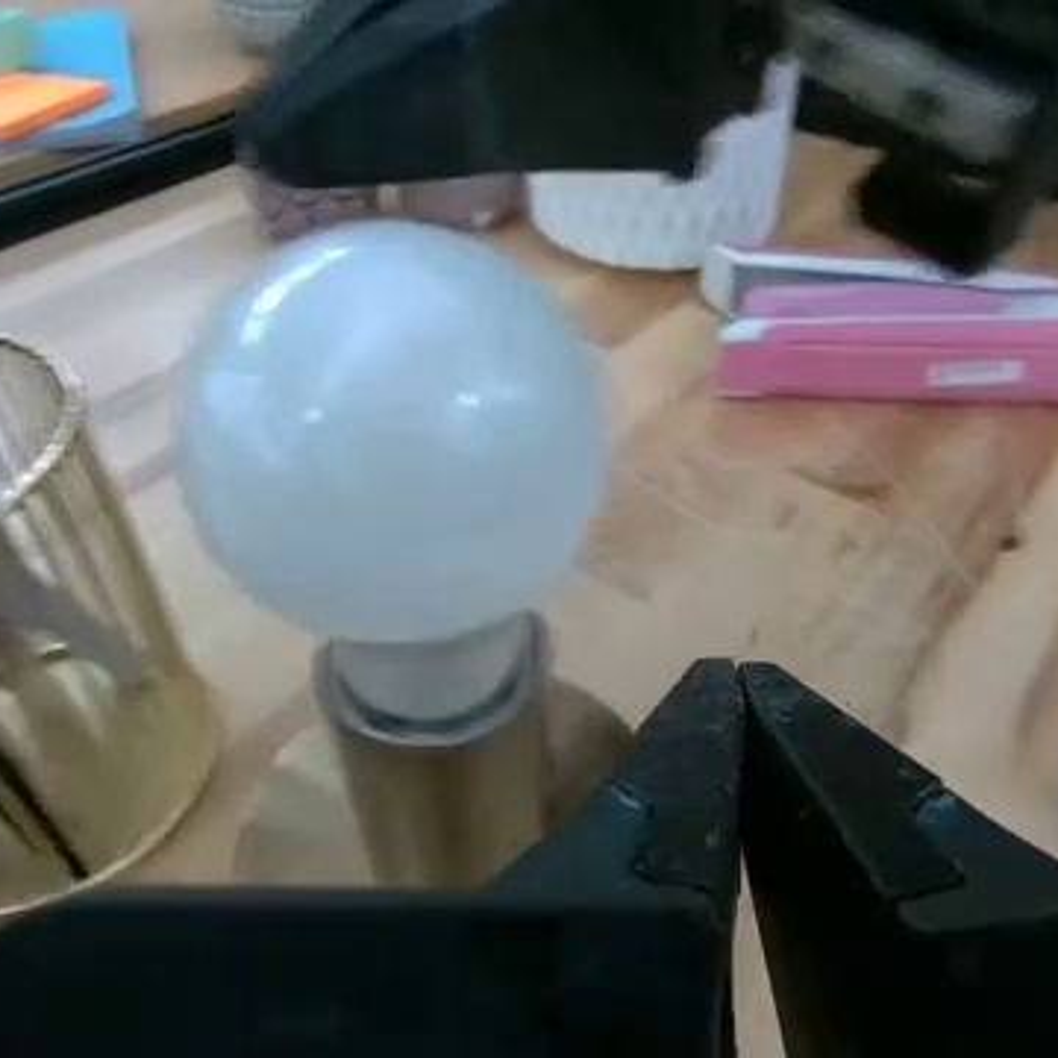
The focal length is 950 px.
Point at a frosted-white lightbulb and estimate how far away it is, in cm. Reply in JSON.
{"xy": [392, 401], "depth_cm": 11.8}
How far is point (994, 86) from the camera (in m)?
0.146
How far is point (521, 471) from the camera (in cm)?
12.6
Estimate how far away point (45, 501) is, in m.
0.165
